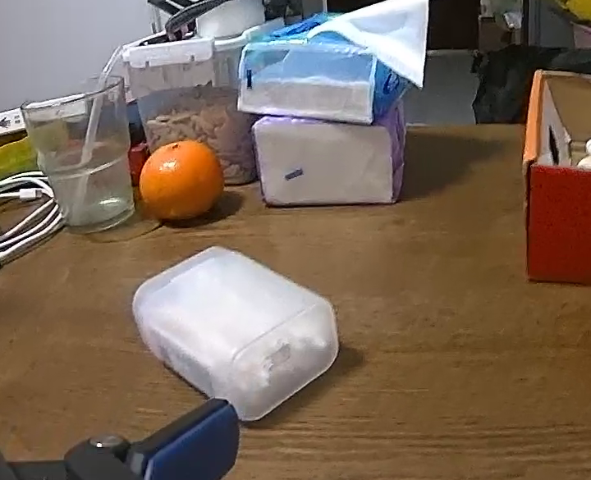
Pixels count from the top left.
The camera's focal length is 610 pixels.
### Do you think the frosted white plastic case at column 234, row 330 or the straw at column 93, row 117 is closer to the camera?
The frosted white plastic case.

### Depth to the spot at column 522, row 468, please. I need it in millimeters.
212 mm.

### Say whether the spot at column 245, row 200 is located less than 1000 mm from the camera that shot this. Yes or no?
Yes.

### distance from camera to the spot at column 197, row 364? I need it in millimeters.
261 mm.

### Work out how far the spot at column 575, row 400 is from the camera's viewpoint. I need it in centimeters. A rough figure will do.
24 cm.

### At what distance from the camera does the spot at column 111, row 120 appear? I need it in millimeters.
454 mm.

